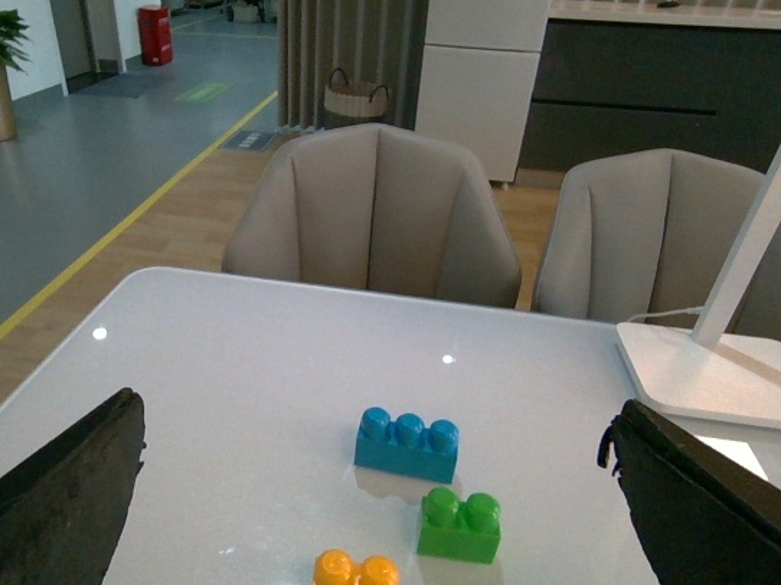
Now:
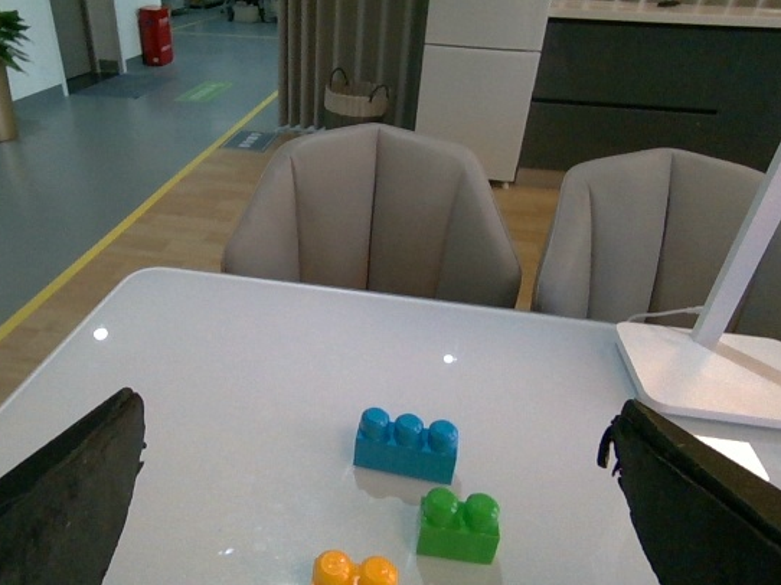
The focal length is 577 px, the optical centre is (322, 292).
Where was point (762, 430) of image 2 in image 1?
[761, 430]
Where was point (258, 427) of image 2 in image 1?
[259, 426]
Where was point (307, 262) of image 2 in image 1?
[307, 262]
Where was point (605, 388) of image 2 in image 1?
[605, 388]
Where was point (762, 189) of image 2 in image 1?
[763, 190]
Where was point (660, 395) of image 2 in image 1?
[660, 395]
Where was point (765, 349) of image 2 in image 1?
[765, 349]
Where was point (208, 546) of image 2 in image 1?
[208, 546]
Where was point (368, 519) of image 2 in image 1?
[368, 518]
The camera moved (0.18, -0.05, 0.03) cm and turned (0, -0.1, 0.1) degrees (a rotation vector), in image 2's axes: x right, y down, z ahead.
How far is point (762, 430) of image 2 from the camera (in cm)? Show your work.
In image 1: (761, 430)
Lens distortion: small
Without the rotation = (761, 430) rotated by (0, 0.1, -0.1) degrees = (763, 429)
Shift in x = 763 - 762 = 1 px, too small to triangulate
Depth: about 63.5 cm
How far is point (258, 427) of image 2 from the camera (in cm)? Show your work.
In image 1: (259, 426)
Lens distortion: small
Without the rotation = (259, 426) rotated by (0, 0.1, -0.1) degrees = (260, 426)
Shift in x = 260 - 258 = 2 px, too small to triangulate
Depth: about 60.5 cm
